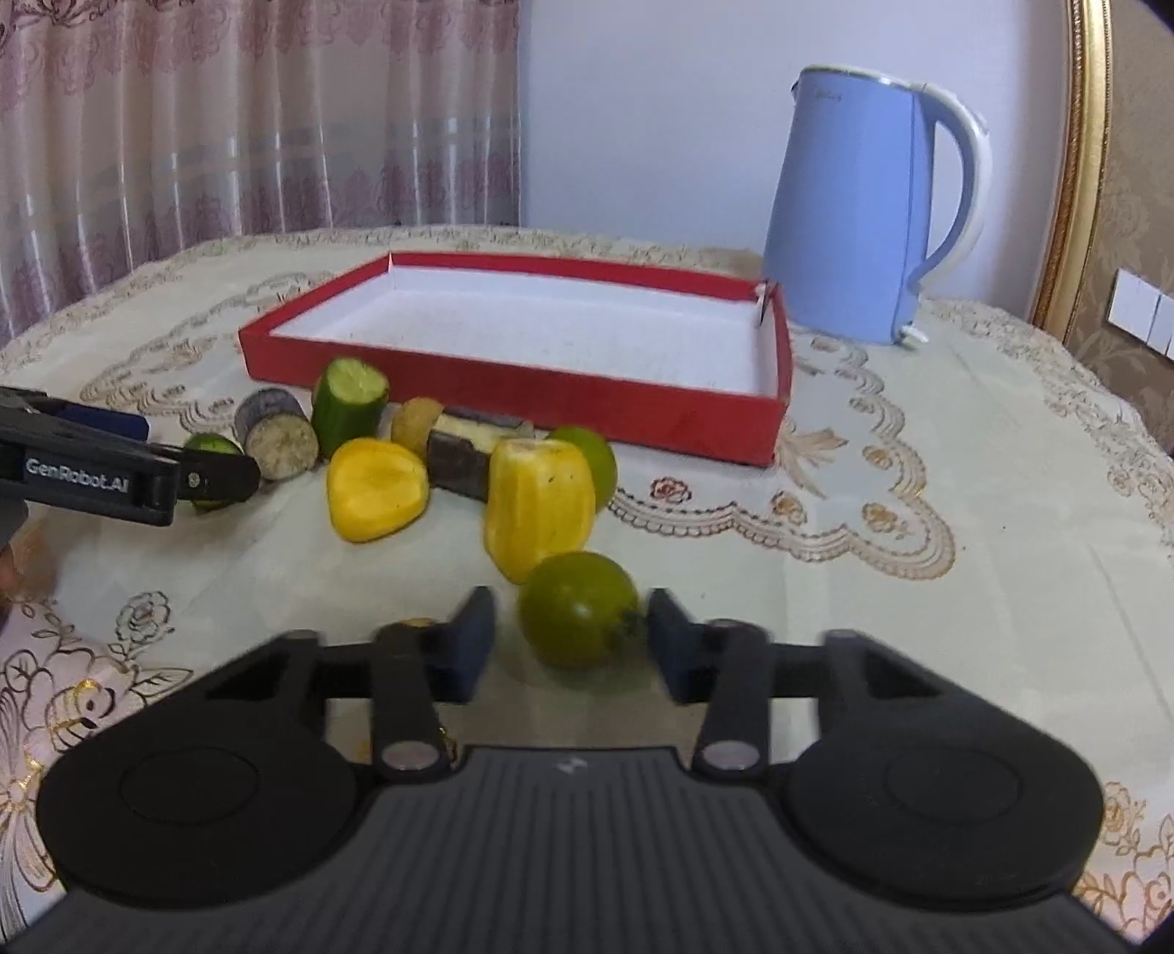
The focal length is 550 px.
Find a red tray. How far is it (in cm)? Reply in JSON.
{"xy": [514, 375], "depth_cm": 24.8}
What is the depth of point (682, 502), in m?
0.230
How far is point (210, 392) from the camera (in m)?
0.296
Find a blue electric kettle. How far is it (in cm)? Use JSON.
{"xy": [859, 206], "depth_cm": 35.8}
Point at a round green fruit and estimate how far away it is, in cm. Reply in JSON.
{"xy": [580, 617], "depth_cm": 14.0}
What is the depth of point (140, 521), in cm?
13.5
